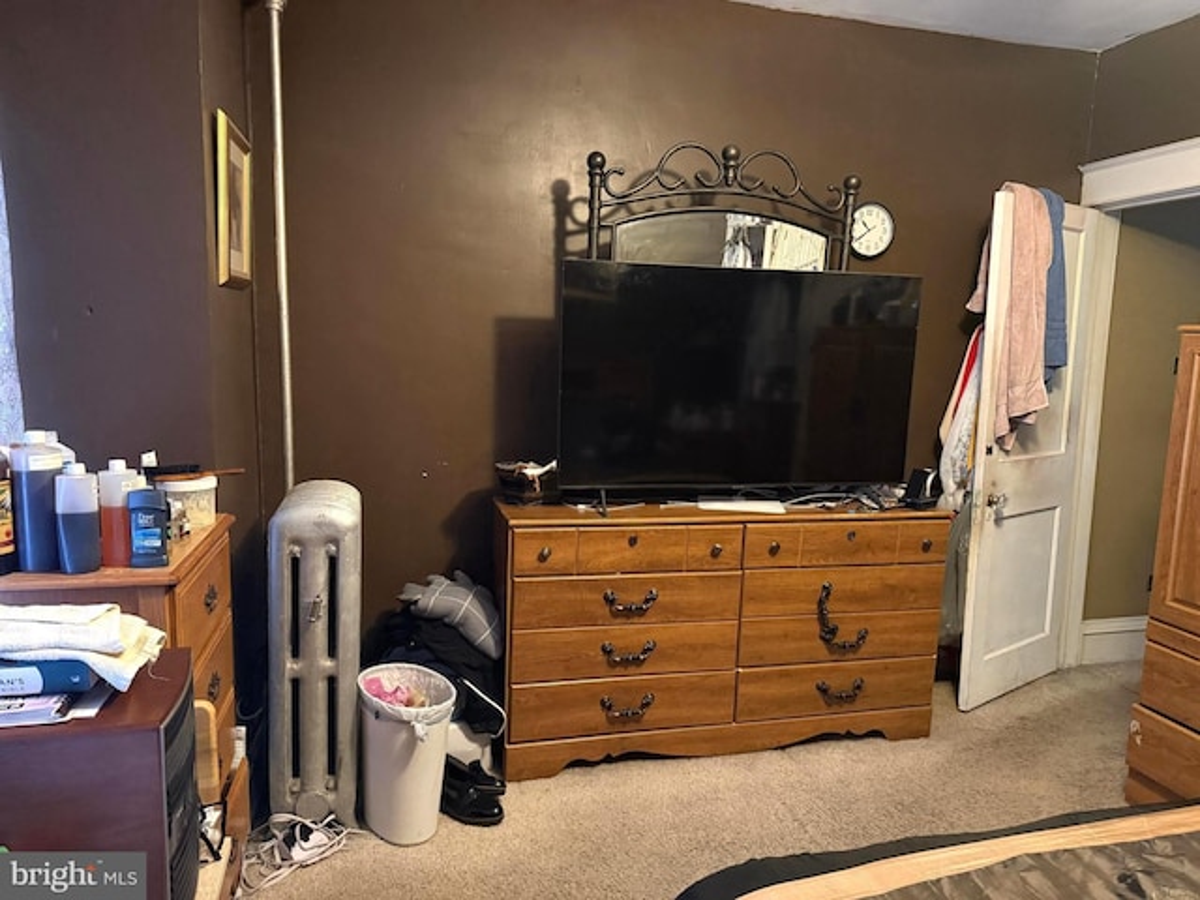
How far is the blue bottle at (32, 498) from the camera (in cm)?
152.6
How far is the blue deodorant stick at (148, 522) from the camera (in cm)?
156.8
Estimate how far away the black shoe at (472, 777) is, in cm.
251.8
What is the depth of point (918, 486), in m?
2.939
